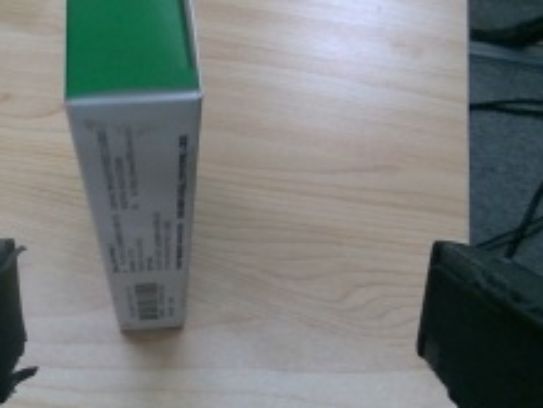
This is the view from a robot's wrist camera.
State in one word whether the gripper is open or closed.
Open
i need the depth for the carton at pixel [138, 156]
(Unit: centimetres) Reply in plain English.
Somewhere near 12.3 cm.
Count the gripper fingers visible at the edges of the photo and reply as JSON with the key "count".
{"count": 2}
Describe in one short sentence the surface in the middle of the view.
It is a light wood-grain tabletop.
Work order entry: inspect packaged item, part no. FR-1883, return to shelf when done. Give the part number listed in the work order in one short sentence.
The part number is FR-1883.
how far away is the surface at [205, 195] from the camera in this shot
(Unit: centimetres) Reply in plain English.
Looks like 26.3 cm.
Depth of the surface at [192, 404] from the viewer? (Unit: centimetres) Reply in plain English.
About 20.8 cm from the camera.
